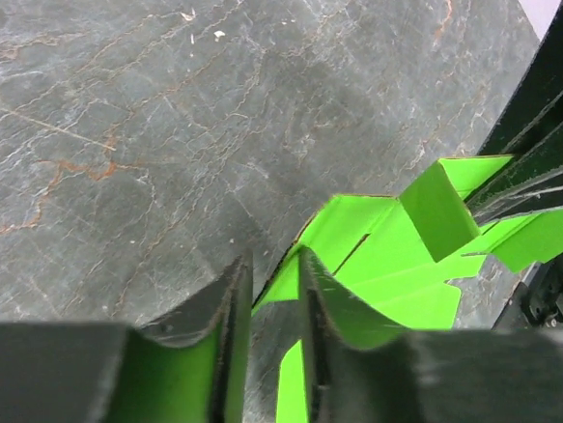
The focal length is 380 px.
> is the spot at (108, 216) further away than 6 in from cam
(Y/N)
Y
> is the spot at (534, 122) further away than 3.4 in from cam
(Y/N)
Y
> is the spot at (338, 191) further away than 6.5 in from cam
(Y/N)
Y
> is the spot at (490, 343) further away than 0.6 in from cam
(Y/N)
Y
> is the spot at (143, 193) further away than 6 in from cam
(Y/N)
Y
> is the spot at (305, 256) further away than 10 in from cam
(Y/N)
N
